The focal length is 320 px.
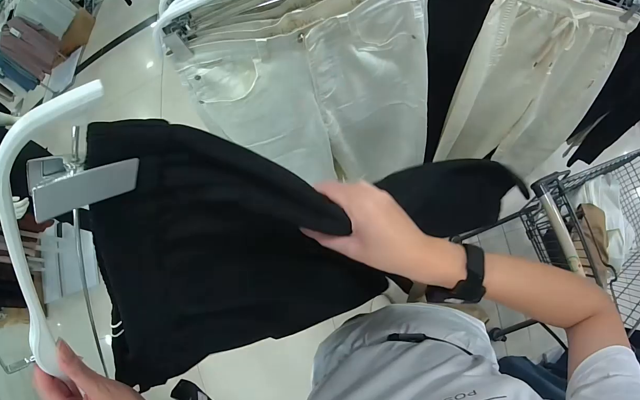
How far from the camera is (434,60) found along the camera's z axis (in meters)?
0.609

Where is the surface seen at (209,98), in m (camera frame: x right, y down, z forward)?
(-0.171, -0.161, 0.462)

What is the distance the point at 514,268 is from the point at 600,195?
3.097 ft

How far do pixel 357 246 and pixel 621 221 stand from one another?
1.173 metres

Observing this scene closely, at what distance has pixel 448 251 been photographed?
326 millimetres

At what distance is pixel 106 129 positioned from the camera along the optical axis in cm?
12.2

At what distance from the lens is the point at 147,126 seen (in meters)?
0.138

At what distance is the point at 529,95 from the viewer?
59.9 cm

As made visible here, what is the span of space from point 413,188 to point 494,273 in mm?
207

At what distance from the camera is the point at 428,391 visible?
0.853ft

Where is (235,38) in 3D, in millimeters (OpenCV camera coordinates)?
(-110, -213, 371)

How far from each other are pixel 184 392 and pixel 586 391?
0.438m

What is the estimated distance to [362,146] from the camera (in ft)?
2.726

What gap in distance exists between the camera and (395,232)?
32.5cm

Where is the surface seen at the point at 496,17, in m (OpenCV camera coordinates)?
(0.283, -0.319, 0.415)

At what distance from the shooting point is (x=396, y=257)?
12.75 inches
